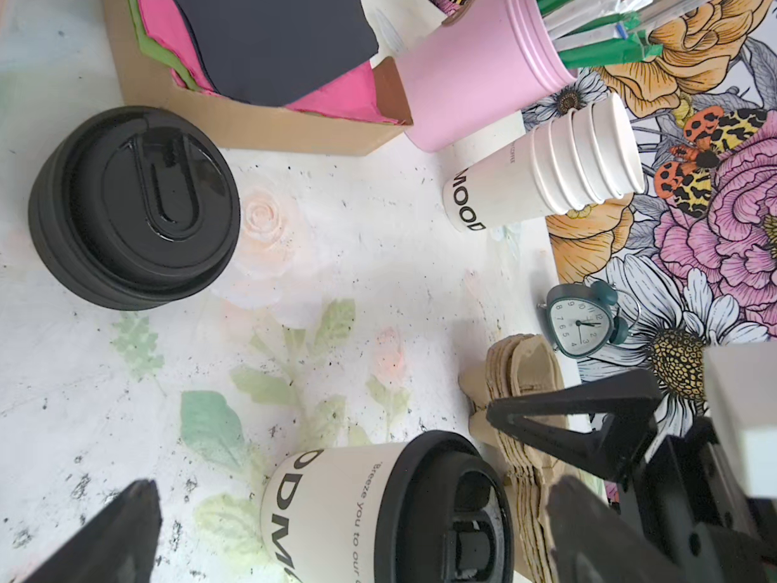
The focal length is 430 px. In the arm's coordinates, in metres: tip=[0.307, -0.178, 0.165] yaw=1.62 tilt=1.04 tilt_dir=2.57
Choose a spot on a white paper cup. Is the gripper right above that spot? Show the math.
White paper cup: pixel (330, 522)
Where the gripper would land: (127, 456)
Gap right in the picture ≈ 0.074 m
Gap up in the picture ≈ -0.028 m
Picture right, in the arm's axes = (cos(yaw), sin(yaw)) = (cos(1.62), sin(1.62)) = (-0.049, 0.999)
Picture up, in the arm's axes = (-sin(yaw), cos(yaw)) = (-0.999, -0.049)
Move = gap right * picture right + gap up * picture up = 0.074 * (-0.049, 0.999) + (-0.028) * (-0.999, -0.049) = (0.024, 0.075) m
Target = tip + move = (0.307, -0.178) + (0.024, 0.075) = (0.331, -0.103) m
Distance to move = sqrt(0.024^2 + 0.075^2) = 0.079 m
Lined up (within 0.02 m)? 0.079 >= 0.02, so no
